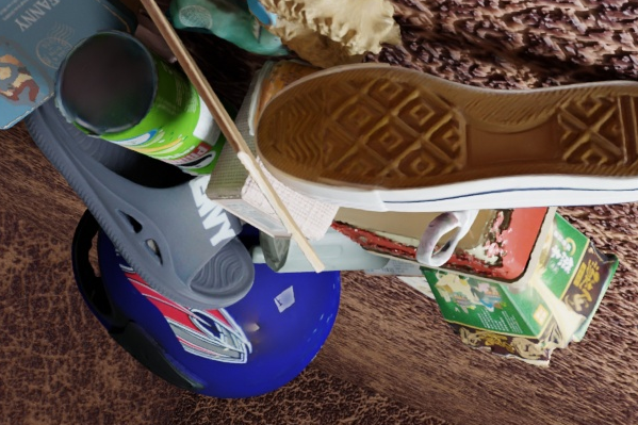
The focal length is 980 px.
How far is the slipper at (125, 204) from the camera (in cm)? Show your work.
Edges: (51, 100), (210, 309)
Real size parallel to the image plane ≈ 23.0 cm
Apparent size = √((210 − 51)² + (309 − 100)²) = 263 px
Depth = focal length × real size / apparent size = 980 × 23.0 / 263 = 85.7 cm
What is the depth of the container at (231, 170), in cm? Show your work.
Edges: (273, 61), (273, 237)
Real size parallel to the image plane ≈ 13.4 cm
Apparent size = 237 − 61 = 176 px
Depth = focal length × real size / apparent size = 980 × 13.4 / 176 = 74.6 cm
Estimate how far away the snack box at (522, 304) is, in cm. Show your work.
Edges: (453, 329), (618, 260)
Real size parallel to the image plane ≈ 14.5 cm
Apparent size = √((618 − 453)² + (329 − 260)²) = 179 px
Depth = focal length × real size / apparent size = 980 × 14.5 / 179 = 79.4 cm
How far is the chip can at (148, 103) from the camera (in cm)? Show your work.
Edges: (57, 72), (222, 136)
Real size parallel to the image plane ≈ 13.0 cm
Apparent size = √((222 − 57)² + (136 − 72)²) = 177 px
Depth = focal length × real size / apparent size = 980 × 13.0 / 177 = 72.0 cm
